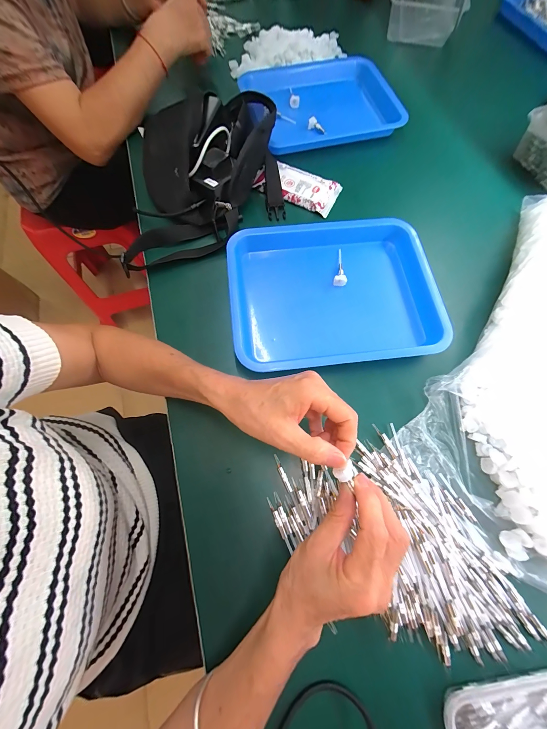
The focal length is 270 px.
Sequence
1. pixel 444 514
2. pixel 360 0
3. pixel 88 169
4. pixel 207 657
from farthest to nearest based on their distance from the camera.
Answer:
pixel 360 0 → pixel 88 169 → pixel 444 514 → pixel 207 657

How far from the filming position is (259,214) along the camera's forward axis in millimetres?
441

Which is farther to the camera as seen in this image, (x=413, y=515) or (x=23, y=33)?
(x=23, y=33)

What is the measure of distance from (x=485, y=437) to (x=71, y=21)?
1044mm

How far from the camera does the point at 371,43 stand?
65.3 cm

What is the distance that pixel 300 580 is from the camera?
0.21m

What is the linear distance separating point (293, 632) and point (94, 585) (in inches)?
7.55

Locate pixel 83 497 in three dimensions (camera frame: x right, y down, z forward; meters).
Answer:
(-0.180, 0.125, 0.253)

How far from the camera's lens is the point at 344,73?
0.56 m

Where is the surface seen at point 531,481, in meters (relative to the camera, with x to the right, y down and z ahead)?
(0.288, 0.131, 0.299)

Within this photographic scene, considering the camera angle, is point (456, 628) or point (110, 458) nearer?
point (456, 628)

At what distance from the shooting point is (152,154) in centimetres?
46.2

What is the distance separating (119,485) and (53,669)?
176 mm

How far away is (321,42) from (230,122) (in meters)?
0.34

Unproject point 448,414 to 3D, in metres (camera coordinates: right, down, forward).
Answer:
(0.223, 0.063, 0.341)

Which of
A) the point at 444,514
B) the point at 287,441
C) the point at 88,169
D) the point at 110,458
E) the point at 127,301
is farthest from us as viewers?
the point at 127,301

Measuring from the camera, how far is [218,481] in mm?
315

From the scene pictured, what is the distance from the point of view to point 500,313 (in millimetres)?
357

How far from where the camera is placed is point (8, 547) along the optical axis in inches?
7.49

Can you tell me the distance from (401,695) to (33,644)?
328 mm

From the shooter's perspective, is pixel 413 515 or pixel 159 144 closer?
pixel 413 515

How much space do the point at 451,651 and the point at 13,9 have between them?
969mm

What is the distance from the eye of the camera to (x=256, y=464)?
1.042ft
